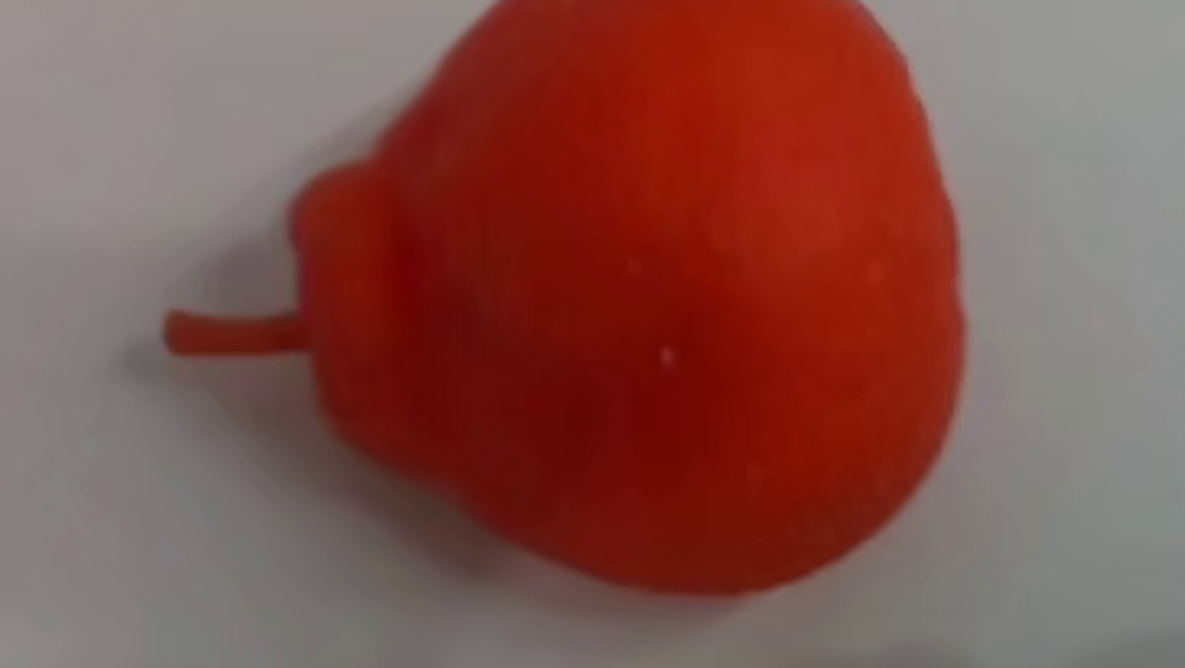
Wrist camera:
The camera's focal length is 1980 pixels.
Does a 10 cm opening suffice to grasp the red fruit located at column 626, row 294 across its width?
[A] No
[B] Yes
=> B
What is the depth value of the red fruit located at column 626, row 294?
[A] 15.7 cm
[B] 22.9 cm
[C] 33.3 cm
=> B
